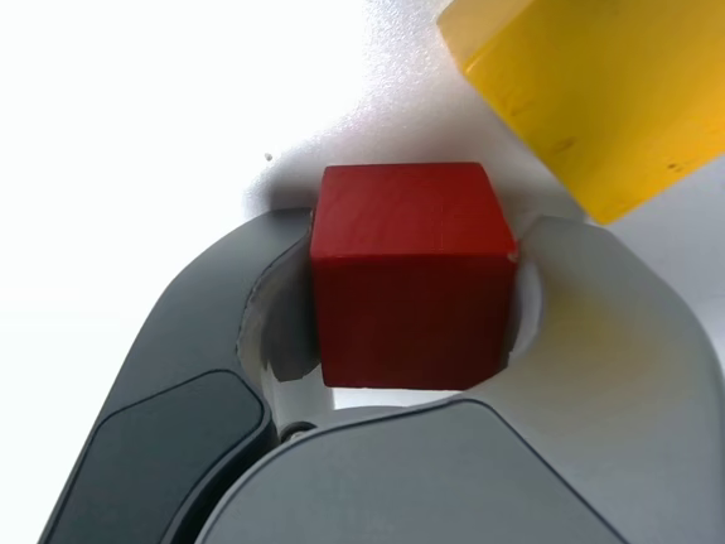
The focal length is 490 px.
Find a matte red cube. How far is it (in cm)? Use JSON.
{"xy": [409, 270], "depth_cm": 9.6}
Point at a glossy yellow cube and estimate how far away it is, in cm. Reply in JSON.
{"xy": [586, 68], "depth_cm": 7.1}
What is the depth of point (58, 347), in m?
0.181
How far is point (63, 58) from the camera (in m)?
0.118
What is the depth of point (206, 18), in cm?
10.9
